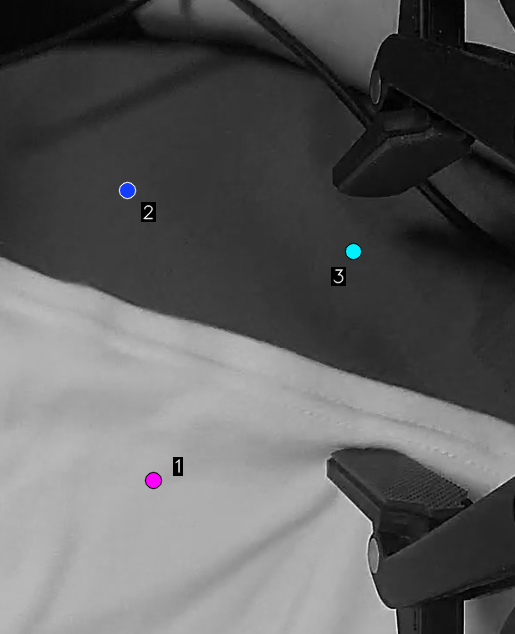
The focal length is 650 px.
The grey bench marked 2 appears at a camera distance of eight inches.
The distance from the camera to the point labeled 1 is seven inches.
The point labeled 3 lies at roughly seven inches from the camera.
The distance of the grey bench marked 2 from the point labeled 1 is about four inches.
